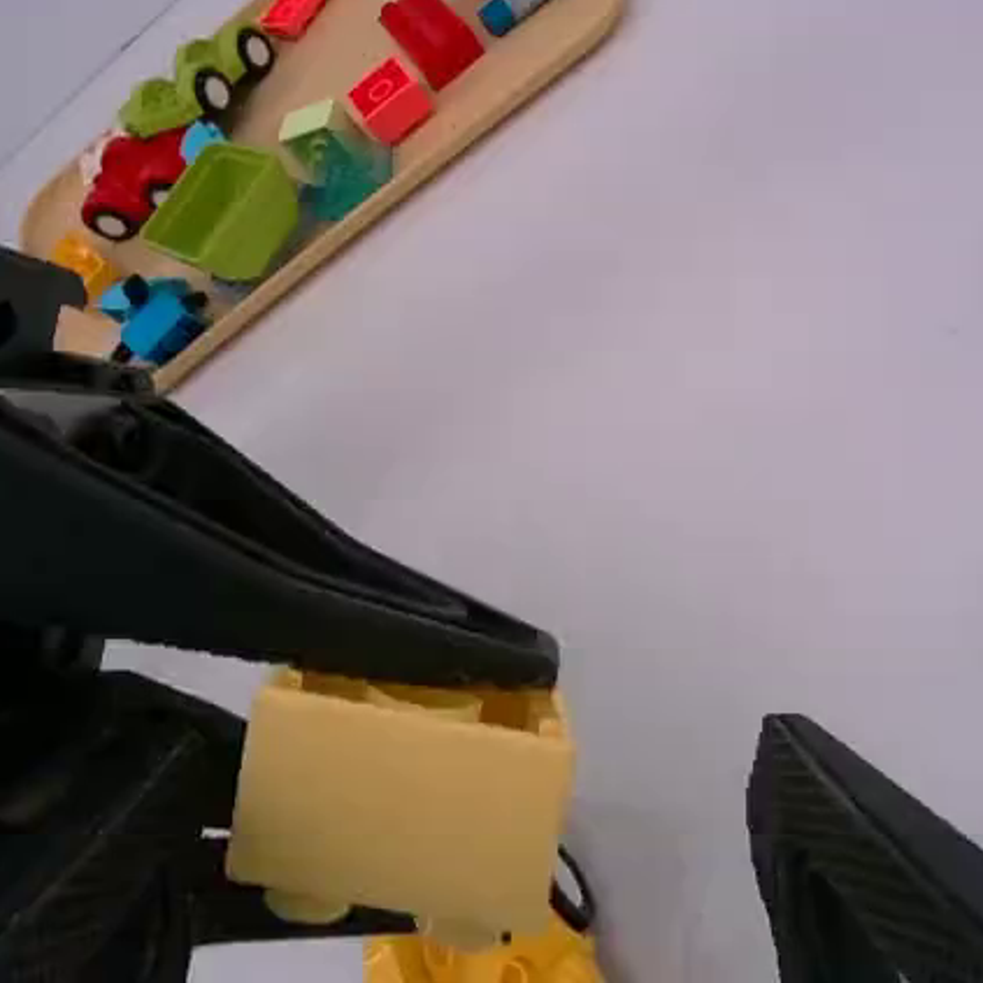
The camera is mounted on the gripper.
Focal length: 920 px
Judging by the image, how wide do you think the yellow block located at (400, 805) is in metres?
0.02 meters
Looking at this photo, what's the depth of the yellow block located at (400, 805) in metres?
0.09 meters
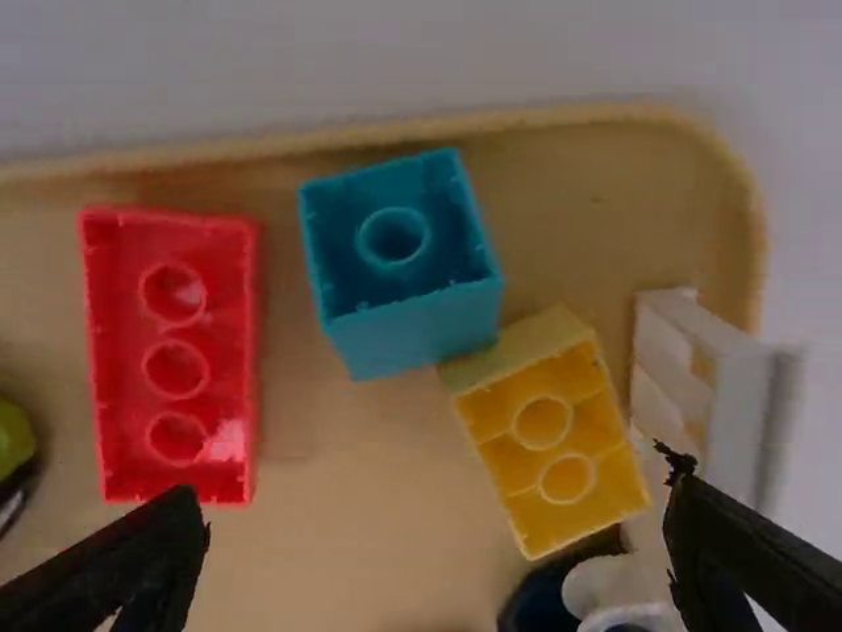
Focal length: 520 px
Judging by the image, how wide do you think the teal brick located at (396, 308) is in metres?
0.03 meters
Looking at this photo, what's the depth of the teal brick located at (396, 308) in metres?
0.09 meters
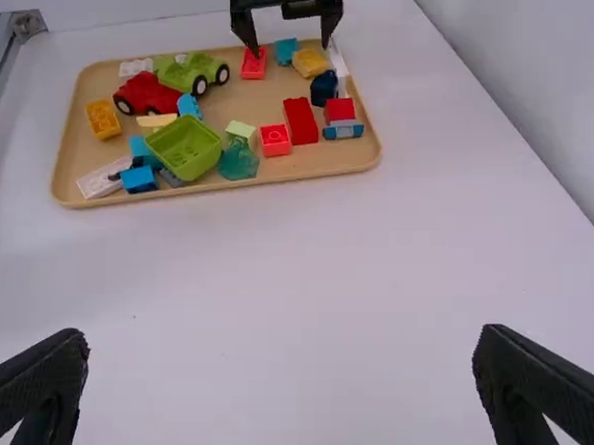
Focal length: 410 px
Judging by the image, how wide do you think the navy brick located at (324, 90) is in metres?
0.03 meters
Looking at this photo, what's the depth of the navy brick located at (324, 90) in metres?
0.52 meters
